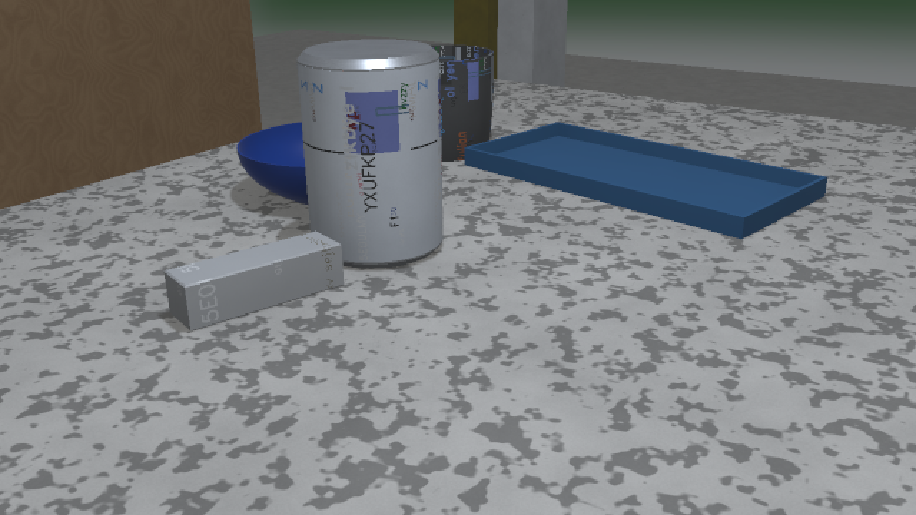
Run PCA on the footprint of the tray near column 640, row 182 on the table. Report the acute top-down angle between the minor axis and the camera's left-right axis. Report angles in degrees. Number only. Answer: 45
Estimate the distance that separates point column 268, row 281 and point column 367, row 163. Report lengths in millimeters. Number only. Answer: 77
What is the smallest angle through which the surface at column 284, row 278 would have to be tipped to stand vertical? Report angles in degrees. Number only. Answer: 0
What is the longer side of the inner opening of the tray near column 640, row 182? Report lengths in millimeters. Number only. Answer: 217
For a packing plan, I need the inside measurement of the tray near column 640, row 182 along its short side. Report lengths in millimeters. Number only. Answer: 102
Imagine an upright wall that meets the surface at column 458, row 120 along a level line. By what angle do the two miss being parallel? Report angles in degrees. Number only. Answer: 4
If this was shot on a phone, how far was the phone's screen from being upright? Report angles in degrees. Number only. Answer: 22
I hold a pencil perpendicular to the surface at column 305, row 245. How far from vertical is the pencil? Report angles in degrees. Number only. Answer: 2
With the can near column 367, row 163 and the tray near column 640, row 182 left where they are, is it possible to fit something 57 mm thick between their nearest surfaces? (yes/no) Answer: Yes.
